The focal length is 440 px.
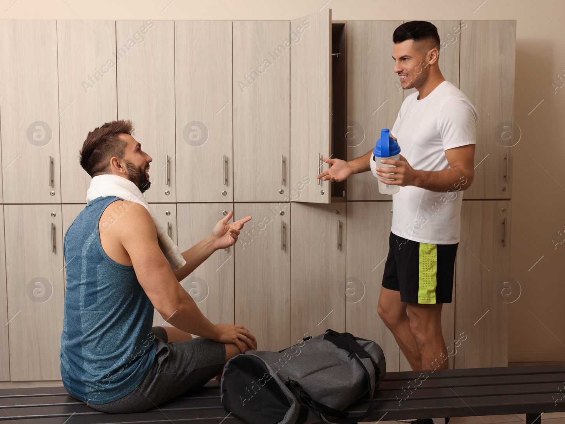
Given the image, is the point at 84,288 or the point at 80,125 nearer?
the point at 84,288

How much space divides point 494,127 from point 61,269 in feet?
8.86

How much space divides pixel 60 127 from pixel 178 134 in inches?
26.4

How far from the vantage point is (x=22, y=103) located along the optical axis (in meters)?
2.48

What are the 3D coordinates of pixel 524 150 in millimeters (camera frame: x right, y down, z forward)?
(1668, -424, 3061)

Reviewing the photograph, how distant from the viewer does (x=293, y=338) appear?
8.91 feet

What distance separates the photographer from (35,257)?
8.37ft

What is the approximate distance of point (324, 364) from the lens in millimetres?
1489

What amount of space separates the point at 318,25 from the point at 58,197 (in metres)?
1.76

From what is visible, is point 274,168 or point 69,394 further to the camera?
point 274,168

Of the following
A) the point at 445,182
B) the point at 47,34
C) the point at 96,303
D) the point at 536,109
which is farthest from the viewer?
the point at 536,109

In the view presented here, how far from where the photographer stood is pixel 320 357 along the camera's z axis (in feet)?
5.02

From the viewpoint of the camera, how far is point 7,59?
97.0 inches

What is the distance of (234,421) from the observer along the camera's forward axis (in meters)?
1.37

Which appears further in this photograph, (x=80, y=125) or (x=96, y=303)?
(x=80, y=125)

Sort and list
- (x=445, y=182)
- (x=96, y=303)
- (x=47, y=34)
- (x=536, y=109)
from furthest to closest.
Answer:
(x=536, y=109)
(x=47, y=34)
(x=445, y=182)
(x=96, y=303)

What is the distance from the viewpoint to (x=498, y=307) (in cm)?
273

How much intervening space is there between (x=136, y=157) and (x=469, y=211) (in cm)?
200

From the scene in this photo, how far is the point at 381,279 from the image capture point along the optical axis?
2698mm

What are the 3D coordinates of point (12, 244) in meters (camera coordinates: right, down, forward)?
(-1.58, 0.19, 2.54)

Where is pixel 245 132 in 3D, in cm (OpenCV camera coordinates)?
(-22, -47, 258)

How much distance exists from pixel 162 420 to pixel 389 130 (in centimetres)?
125

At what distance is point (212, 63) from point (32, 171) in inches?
47.8
